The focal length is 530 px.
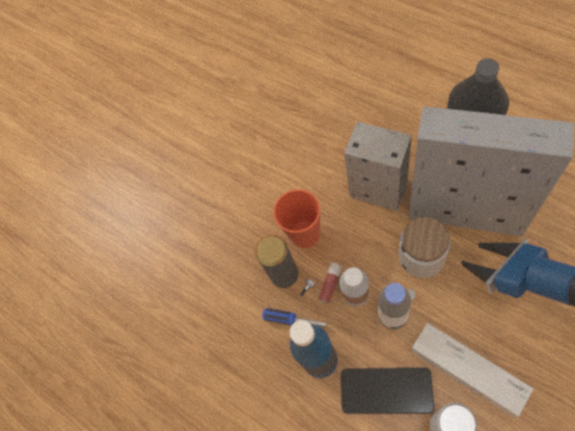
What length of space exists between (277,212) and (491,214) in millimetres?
360

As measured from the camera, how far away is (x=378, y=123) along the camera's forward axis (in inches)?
42.11

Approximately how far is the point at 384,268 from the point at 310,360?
264 mm

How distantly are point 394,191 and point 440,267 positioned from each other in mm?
152

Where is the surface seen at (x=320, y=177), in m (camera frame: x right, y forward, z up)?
(0.066, 1.041, 0.074)

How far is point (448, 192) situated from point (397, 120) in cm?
27.3

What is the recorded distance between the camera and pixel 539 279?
2.342 feet

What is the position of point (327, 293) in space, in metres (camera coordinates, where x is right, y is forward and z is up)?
(0.070, 0.924, -0.136)

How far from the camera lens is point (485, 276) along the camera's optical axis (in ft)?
2.51

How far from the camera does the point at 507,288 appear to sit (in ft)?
2.42

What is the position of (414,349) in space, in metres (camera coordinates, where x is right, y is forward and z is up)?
(0.204, 0.850, -0.215)

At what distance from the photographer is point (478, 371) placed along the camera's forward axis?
817mm

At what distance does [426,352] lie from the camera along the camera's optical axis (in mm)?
841

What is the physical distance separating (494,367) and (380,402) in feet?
0.61

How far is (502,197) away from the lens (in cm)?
81.6

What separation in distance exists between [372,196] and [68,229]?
613 mm

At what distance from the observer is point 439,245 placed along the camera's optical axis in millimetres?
849

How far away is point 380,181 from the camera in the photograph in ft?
2.97
